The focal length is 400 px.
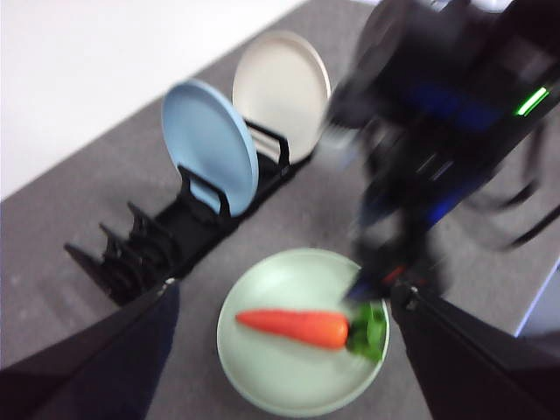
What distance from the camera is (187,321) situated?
20.38 inches

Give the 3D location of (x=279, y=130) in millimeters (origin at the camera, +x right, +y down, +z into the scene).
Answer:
(-11, -132, 653)

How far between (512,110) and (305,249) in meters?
0.358

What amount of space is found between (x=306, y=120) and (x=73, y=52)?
0.445m

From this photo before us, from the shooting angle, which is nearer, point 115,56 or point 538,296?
point 538,296

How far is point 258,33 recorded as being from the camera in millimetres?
1000

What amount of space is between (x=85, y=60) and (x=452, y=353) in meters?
0.822

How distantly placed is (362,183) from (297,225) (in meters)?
0.125

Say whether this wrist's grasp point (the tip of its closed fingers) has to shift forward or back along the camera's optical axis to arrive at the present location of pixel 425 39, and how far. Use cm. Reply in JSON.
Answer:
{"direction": "forward", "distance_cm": 8.6}

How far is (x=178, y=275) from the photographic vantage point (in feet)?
1.818

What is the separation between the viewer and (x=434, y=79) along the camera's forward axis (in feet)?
0.759

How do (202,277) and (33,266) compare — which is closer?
(202,277)

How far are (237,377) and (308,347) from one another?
8.7 cm

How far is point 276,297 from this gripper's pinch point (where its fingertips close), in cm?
38.9

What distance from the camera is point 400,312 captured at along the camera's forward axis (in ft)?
0.409

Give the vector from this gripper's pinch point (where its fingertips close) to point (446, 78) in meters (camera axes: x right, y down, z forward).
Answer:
(0.092, -0.103, 0.097)

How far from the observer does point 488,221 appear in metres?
0.540

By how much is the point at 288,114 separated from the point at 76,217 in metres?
0.395

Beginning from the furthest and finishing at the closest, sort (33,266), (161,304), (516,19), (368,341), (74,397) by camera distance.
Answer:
(33,266)
(368,341)
(516,19)
(161,304)
(74,397)

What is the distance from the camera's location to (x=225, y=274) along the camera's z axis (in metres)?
0.554

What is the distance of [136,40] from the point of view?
78.9 cm

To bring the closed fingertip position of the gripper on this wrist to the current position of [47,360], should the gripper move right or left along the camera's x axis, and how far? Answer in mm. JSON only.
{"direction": "left", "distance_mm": 48}

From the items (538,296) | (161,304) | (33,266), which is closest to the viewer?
(161,304)

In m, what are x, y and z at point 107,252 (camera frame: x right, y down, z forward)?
(-0.261, 0.061, 0.581)

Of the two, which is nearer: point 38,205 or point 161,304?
point 161,304

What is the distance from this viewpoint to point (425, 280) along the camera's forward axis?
1.003ft

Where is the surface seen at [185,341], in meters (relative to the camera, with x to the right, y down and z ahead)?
(-0.126, 0.165, 0.501)
